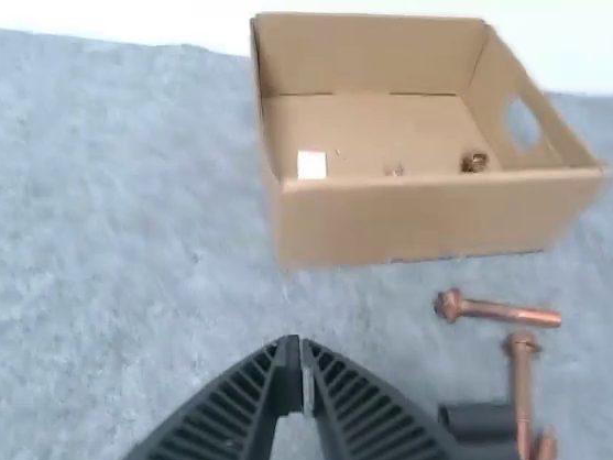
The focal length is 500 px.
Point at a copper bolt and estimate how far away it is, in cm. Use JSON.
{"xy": [450, 305], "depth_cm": 27.9}
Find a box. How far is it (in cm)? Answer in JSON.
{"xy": [374, 103], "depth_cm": 41.5}
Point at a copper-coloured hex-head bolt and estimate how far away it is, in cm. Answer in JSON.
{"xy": [522, 346], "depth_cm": 27.0}
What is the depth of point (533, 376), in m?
0.27
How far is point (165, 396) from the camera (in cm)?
24.1
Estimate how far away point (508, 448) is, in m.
0.23
